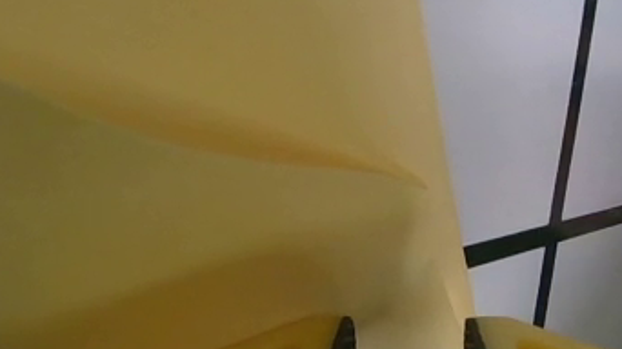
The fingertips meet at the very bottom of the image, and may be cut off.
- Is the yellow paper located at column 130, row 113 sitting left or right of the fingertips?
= left
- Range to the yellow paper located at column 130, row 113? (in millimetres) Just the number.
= 68
